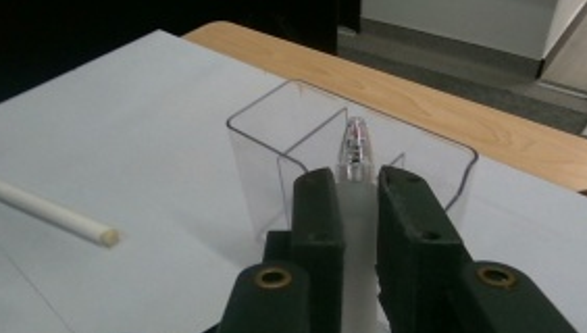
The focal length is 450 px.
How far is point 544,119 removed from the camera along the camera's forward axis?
4.544 feet

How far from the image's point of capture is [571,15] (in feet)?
5.406

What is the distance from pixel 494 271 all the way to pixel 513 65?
1.729 metres

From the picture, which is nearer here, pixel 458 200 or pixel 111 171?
pixel 458 200

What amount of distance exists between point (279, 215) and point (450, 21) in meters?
1.610

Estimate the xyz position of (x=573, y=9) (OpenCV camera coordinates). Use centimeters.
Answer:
(105.2, -59.1, 165.7)

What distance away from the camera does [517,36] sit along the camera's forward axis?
153.2cm

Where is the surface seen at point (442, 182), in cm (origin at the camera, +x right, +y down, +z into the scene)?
(8.1, 0.9, 24.1)

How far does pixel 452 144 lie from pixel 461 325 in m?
0.173

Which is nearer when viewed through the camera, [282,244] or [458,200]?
[282,244]

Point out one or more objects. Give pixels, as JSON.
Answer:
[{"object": "clear pen", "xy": [354, 229]}, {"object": "clear organizer", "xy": [292, 144]}]

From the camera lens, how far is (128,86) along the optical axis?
1.663ft

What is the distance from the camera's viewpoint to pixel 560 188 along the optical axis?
1.076 feet

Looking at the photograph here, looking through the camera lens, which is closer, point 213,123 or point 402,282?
point 402,282

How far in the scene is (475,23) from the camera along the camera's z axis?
1.603 metres

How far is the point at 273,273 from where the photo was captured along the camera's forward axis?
72mm

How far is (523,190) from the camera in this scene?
0.331m

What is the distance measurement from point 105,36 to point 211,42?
1.921 ft
